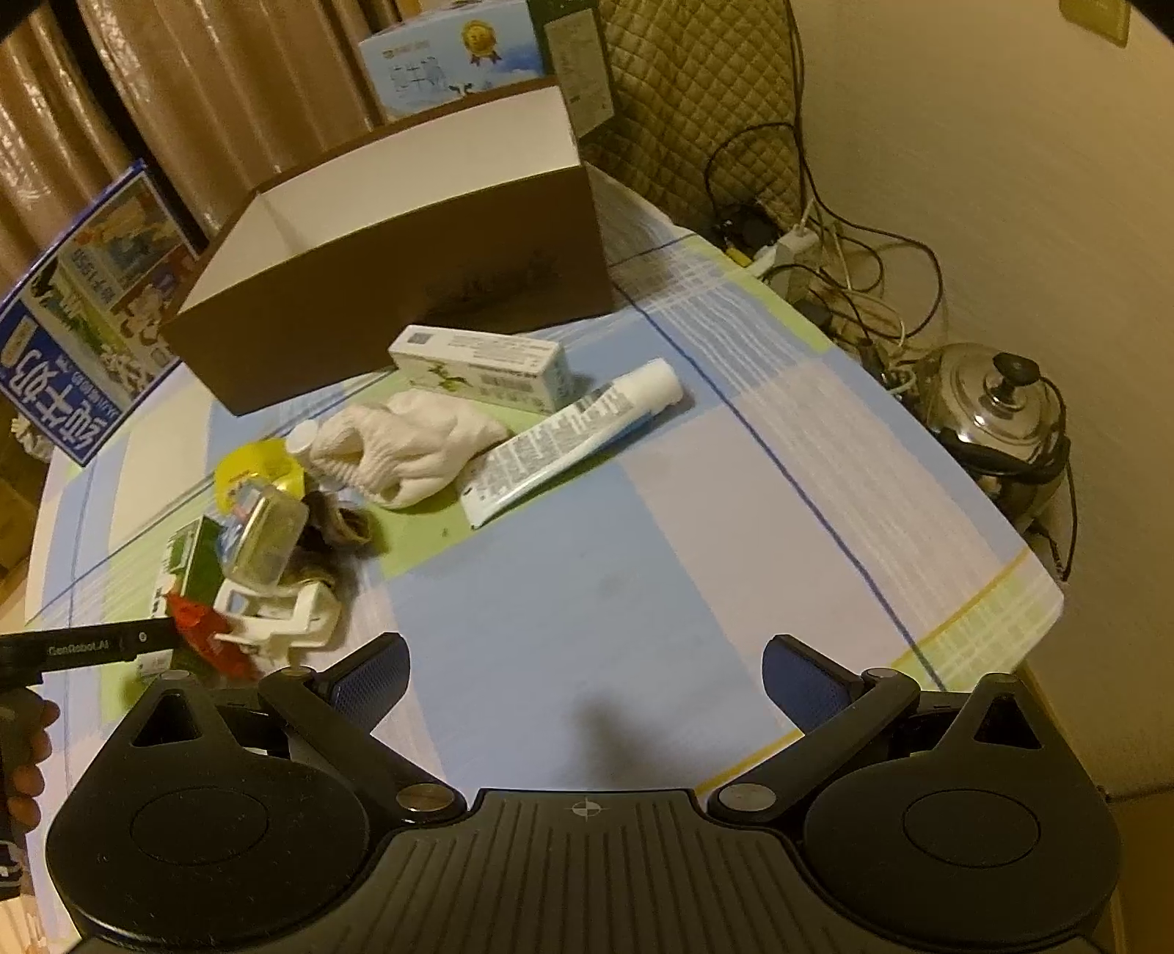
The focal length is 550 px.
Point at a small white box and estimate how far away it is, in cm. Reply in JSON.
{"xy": [499, 369], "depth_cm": 31.6}
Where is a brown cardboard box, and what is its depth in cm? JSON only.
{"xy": [458, 216], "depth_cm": 29.2}
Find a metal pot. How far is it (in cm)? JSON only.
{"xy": [988, 402], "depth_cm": 44.8}
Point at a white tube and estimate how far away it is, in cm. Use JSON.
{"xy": [519, 465], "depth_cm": 30.8}
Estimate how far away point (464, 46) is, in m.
0.424
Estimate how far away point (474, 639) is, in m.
0.268
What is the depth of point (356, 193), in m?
0.473
